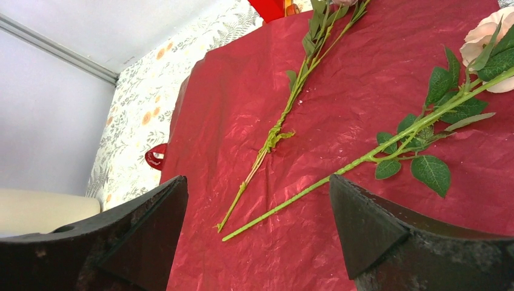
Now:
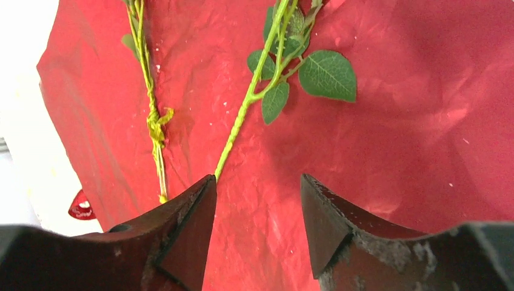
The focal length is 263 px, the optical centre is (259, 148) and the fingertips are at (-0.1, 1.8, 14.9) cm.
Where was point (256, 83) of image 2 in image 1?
[379, 151]
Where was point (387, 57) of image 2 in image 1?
[477, 185]
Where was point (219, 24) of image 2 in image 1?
[367, 103]
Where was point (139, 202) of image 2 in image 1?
[214, 178]
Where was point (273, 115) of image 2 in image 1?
[383, 175]
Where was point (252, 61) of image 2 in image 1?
[380, 137]
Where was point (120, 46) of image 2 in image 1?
[278, 74]
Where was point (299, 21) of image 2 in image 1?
[429, 132]
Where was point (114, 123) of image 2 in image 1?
[239, 116]
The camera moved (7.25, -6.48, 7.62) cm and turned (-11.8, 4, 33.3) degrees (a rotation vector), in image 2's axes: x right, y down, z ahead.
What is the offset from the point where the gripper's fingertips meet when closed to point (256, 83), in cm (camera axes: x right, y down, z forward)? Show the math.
Same point in image 1: (379, 151)
Lens distortion: small
Without the rotation = (379, 151) rotated by (11.8, -4, -33.3) degrees = (329, 37)
Shift in x = 329 − 256 = 73 px
Pixels from centre = 329 − 259 = 70 px
Depth = (focal length × move right − pixels from centre × move ahead) / shift = (263 × 7.25 − 70 × 7.62) / 73 = (1906.75 − 533.4) / 73 = 1373.35 / 73 = 18.8 cm
Right of the camera = (x − centre x) × depth / focal length = (256 − 259) × 18.8 / 263 = -0.2 cm
Down from the camera = (y − centre y) × depth / focal length = (83 − 148) × 18.8 / 263 = -4.6 cm
Offset = (right, down, depth) − fingertips = (-0.2, -4.6, 18.8) − (-0.1, 1.8, 14.9) = (-0.1, -6.4, 3.9) cm
Would closing now pinch that exact spot? no
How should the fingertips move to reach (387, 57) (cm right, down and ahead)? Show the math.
Same point in image 1: (477, 185)
Lens distortion: small
Without the rotation = (477, 185) rotated by (11.8, -4, -33.3) degrees = (426, 14)
Shift in y = 14 − 57 = -43 px
Pixels from centre = 14 − 148 = -134 px
Depth = (focal length × move down − pixels from centre × move ahead) / shift = (263 × (-6.48) − (-134) × 7.62) / (-43) = (-1704.24 − (-1021.08)) / (-43) = -683.16 / (-43) = 15.9 cm
Right of the camera = (x − centre x) × depth / focal length = (387 − 259) × 15.9 / 263 = 7.7 cm
Down from the camera = (y − centre y) × depth / focal length = (57 − 148) × 15.9 / 263 = -5.5 cm
Offset = (right, down, depth) − fingertips = (7.7, -5.5, 15.9) − (-0.1, 1.8, 14.9) = (7.8, -7.3, 1.0) cm
Would closing now pinch that exact spot? no
